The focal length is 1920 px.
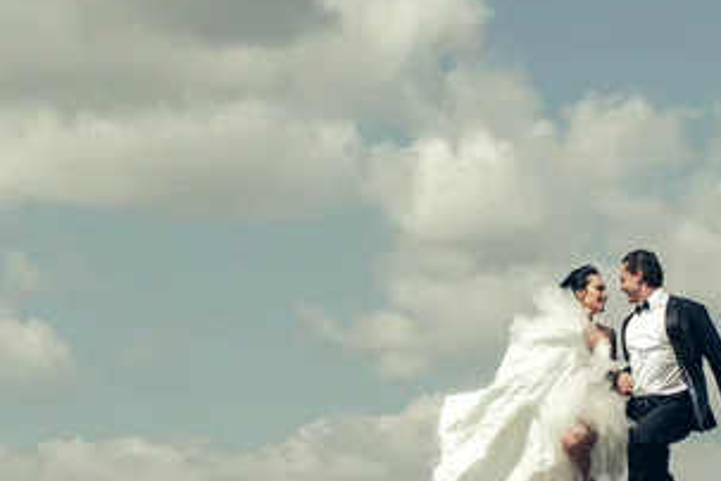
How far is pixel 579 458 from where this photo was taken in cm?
1475

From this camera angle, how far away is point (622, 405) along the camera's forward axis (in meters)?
14.4

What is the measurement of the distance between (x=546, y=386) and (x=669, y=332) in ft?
5.45

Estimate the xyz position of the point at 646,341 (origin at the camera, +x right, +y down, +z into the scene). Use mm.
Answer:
(2067, 733, 13844)

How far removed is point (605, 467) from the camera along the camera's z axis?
14686 millimetres

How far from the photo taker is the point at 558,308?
14774 millimetres

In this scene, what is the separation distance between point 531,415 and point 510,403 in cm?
20

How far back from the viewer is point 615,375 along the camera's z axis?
47.7 ft

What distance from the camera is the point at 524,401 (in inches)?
596

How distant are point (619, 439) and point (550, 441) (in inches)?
24.3

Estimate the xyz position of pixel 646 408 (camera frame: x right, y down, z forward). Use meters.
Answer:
(2.06, 1.21, 13.82)

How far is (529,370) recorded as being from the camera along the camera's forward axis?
49.4 feet

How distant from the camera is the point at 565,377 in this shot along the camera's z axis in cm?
1477

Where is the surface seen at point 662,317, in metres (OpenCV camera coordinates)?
(2.17, 0.55, 13.70)

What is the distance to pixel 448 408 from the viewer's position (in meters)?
15.7

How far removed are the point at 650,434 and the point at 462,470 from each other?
2.26m

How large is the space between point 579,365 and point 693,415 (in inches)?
51.2
